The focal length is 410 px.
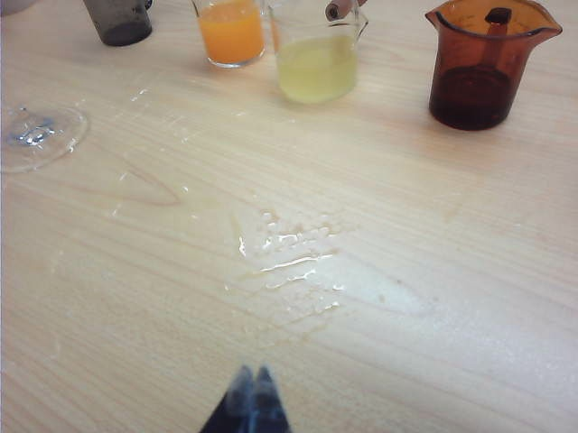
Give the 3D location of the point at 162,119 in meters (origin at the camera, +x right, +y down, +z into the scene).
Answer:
(-0.097, -0.070, 0.302)

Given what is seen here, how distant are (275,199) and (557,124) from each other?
18.2 centimetres

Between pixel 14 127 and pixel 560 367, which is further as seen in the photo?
pixel 14 127

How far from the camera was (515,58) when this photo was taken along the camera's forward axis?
0.742 feet

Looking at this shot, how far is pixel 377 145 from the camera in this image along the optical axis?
260 millimetres

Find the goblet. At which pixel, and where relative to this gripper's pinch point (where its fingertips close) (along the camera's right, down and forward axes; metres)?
(37, 135), offset (-0.178, -0.095, 0.205)

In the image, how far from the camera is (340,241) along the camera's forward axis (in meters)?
0.213

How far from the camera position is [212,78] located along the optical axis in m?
0.334

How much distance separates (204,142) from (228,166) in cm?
3.2

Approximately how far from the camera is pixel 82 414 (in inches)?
6.57

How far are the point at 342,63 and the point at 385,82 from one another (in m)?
0.039

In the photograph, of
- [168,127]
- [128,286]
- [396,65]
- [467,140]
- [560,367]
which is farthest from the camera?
[396,65]

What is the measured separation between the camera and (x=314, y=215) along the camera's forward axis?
227 mm

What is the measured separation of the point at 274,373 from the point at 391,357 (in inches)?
1.93

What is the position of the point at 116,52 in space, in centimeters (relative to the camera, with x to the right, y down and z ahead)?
(-16.3, -15.0, 38.0)

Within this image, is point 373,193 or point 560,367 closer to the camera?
point 560,367

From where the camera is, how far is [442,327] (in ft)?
0.581

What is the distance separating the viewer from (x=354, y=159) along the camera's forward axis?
254 millimetres
